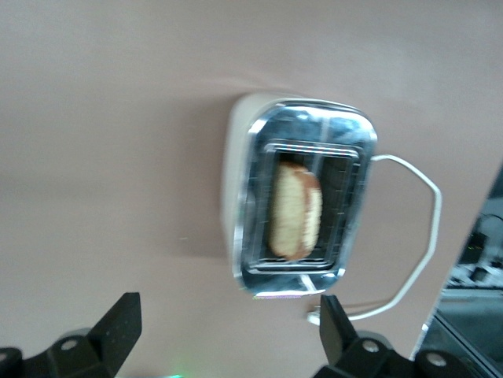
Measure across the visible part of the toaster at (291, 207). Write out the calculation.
Actual span ≈ 24.5 cm
Endpoints: (279, 295), (307, 99)
Span in the image = sqrt((307 - 279)^2 + (295 - 99)^2) = 198 px
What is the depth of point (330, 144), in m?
0.335
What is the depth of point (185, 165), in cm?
49.3
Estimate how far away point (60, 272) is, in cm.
51.4
